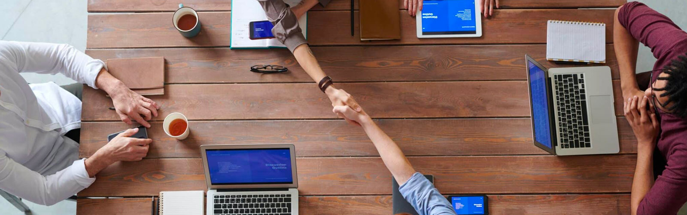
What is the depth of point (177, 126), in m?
1.792
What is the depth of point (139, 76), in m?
1.875
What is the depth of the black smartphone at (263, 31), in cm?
188.8
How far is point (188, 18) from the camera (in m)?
1.914
